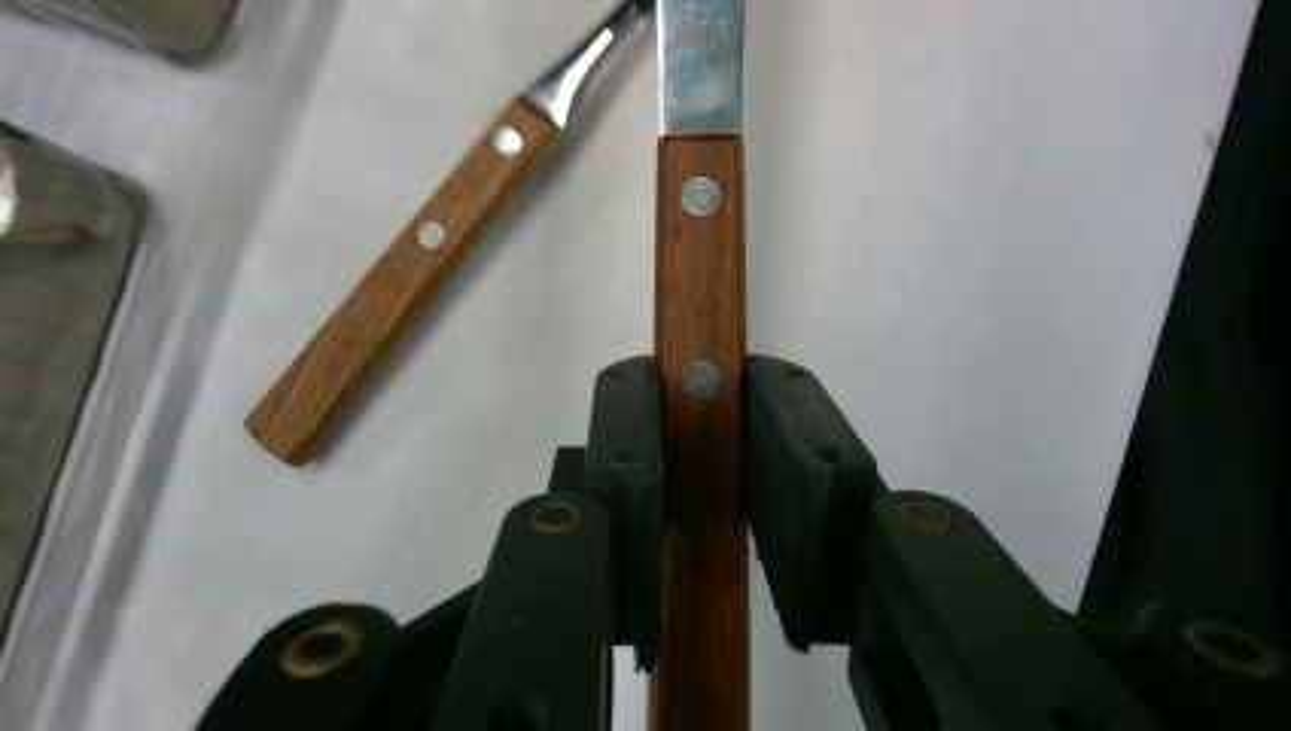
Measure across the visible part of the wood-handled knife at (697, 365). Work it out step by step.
Actual span ≈ 1.1 cm
Edge pixels: (659, 365), (744, 365)
Apparent span = 744 - 659 = 85 px
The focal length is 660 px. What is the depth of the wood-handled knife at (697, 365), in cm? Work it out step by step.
Depth = focal length × actual span / apparent span = 660 × 1.1 / 85 = 8.5 cm
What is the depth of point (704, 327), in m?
0.089
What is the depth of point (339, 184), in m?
0.160
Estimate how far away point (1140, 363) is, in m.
0.152
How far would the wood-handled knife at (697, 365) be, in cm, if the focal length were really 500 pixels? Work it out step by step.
Depth = focal length × actual span / apparent span = 500 × 1.1 / 85 = 6.5 cm
